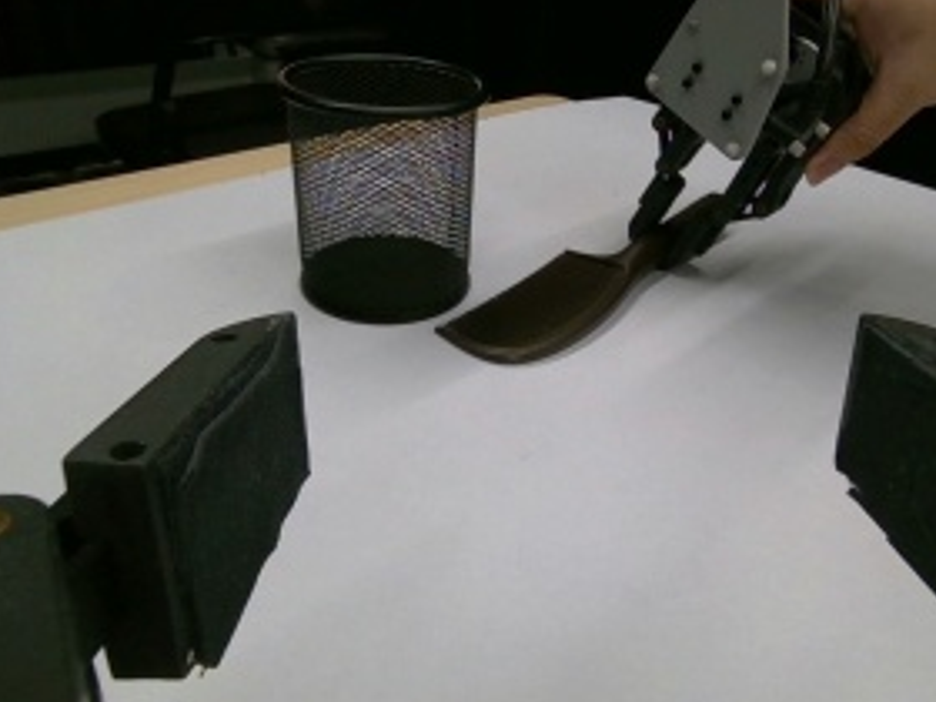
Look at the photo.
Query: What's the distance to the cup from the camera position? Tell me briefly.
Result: About 30.2 centimeters from the camera.
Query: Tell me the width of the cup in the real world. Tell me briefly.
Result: About 7.6 centimeters across.
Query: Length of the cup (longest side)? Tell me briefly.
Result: My estimate is 12.7 centimeters.
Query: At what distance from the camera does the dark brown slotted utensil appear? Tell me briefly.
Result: It's roughly 34.3 centimeters from the lens.
